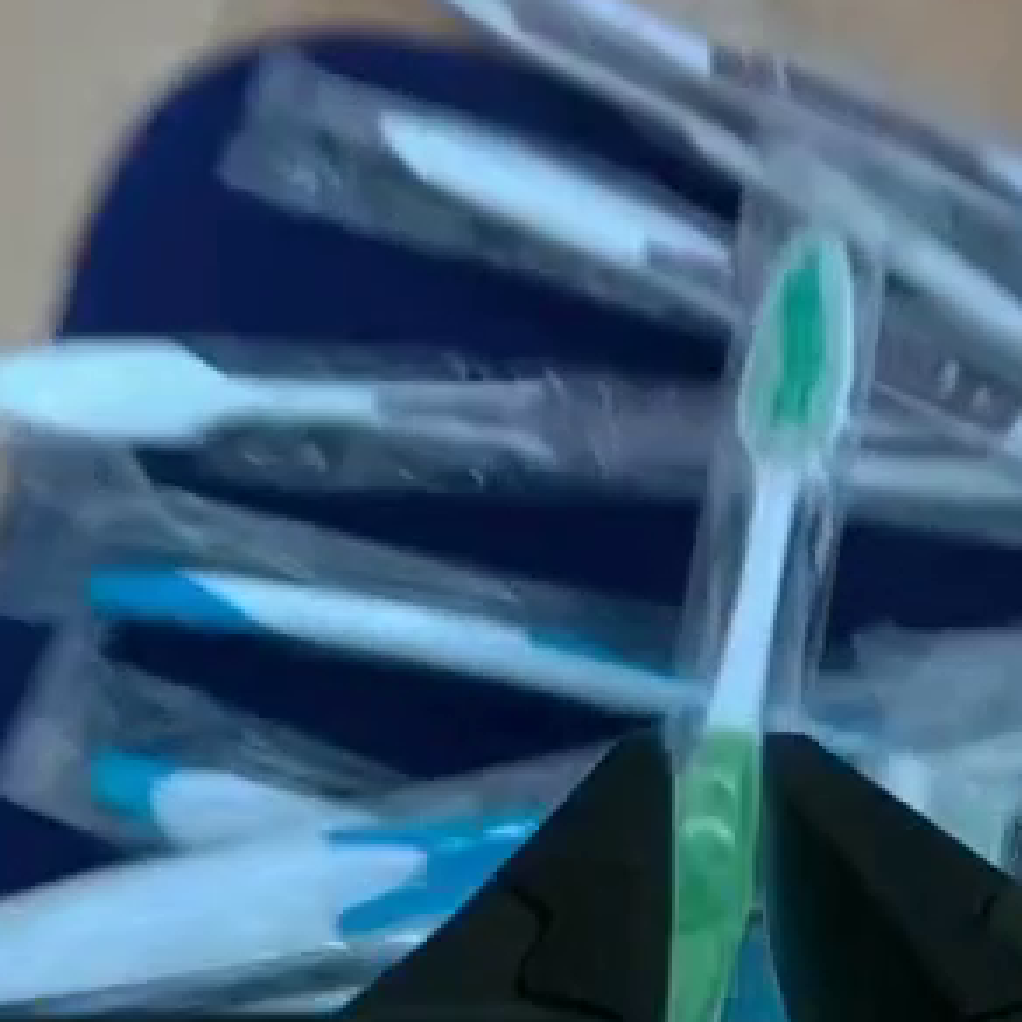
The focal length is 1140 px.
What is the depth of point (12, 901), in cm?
14.0
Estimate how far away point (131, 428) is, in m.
0.155
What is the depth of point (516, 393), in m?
0.174
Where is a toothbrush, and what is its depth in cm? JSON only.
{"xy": [187, 915], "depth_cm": 13.6}
